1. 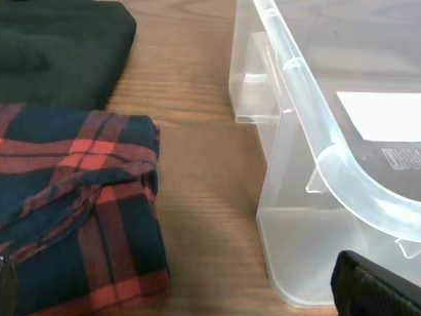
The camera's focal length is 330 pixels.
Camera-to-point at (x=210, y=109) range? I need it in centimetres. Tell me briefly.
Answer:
Depth: 34.0 cm.
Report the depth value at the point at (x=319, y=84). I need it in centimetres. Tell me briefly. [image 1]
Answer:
Depth: 38.3 cm.
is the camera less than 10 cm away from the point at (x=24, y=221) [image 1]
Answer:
No
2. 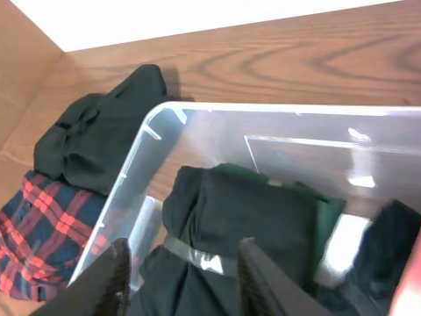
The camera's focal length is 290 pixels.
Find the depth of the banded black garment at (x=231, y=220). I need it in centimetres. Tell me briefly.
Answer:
Approximately 24.4 cm.
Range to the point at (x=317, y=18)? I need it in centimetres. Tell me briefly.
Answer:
44.7 cm, roughly.
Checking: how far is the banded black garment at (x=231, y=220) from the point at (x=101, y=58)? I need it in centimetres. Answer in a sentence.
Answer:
I'd say 60.1 cm.
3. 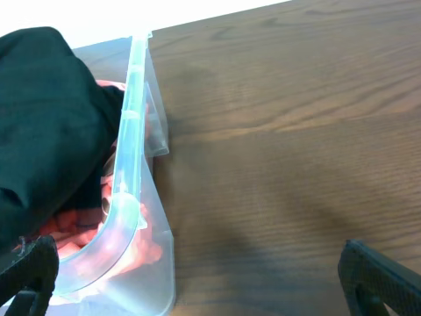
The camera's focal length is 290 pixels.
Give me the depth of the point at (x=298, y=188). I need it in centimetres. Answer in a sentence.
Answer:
The depth is 26.3 cm.
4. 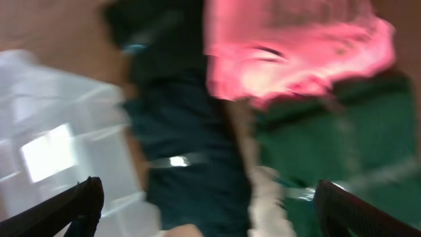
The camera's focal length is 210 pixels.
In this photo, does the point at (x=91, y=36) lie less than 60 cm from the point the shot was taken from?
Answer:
Yes
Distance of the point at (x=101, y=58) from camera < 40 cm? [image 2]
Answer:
No
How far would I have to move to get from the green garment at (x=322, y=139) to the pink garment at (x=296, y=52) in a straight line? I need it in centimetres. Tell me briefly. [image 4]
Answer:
About 8.4 cm.
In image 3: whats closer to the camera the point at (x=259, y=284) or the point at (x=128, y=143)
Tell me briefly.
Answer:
The point at (x=128, y=143), I think.
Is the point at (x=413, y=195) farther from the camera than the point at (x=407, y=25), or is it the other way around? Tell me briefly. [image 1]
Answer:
Probably the point at (x=407, y=25).
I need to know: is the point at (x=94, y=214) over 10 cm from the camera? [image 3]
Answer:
Yes
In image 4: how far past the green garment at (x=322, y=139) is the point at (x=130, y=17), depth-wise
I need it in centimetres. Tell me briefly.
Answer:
Something like 6.8 cm.
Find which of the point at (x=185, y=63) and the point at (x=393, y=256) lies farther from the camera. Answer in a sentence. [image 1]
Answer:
It's the point at (x=185, y=63).
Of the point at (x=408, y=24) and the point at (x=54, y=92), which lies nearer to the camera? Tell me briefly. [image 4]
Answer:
the point at (x=408, y=24)
